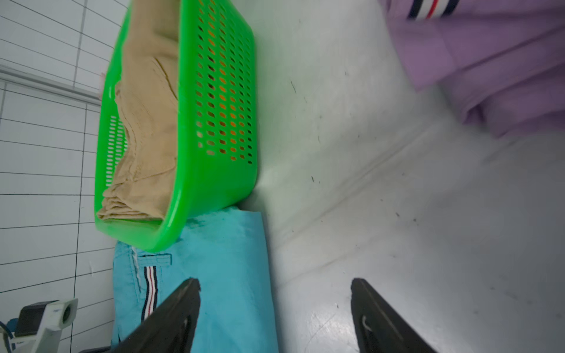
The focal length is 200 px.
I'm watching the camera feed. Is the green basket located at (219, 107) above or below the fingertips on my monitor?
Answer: In the 2D image, the green basket located at (219, 107) is above the fingertips.
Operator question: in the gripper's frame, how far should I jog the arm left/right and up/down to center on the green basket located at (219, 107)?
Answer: You'd move 4.9 centimeters left and 6.3 centimeters up.
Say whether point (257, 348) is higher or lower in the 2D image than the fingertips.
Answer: Point (257, 348) is lower in the 2D image.
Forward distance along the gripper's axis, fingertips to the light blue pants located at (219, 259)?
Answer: Around 7.5 centimeters to go.
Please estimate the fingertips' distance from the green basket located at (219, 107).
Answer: 13.3 centimeters away.
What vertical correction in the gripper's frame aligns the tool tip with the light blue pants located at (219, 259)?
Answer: Shift 6.5 centimeters down.
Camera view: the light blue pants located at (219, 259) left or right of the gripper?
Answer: Left.
